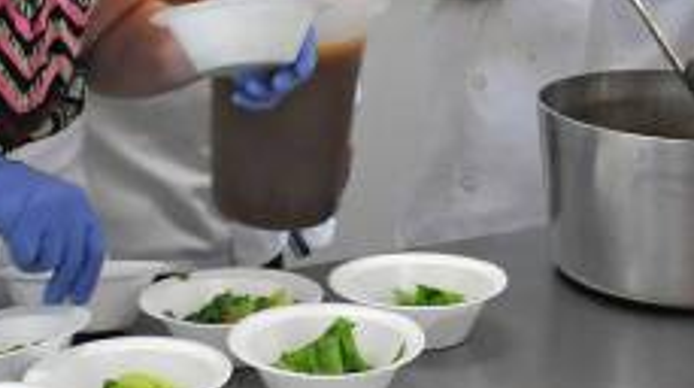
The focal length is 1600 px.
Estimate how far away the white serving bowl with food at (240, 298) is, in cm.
142.7
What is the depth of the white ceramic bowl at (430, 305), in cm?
146.1
